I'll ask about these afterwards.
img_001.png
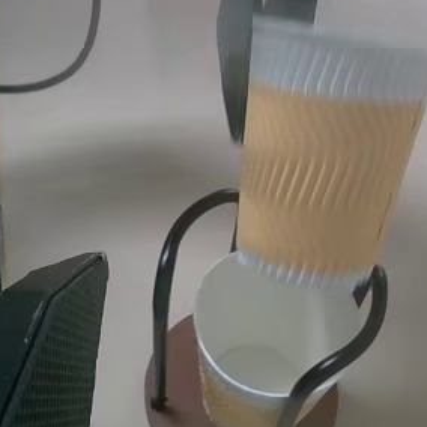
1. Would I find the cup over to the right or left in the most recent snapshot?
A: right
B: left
A
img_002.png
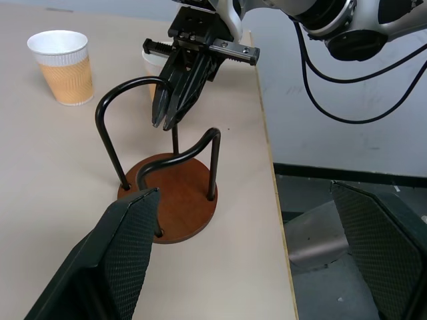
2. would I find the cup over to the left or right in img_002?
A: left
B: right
A
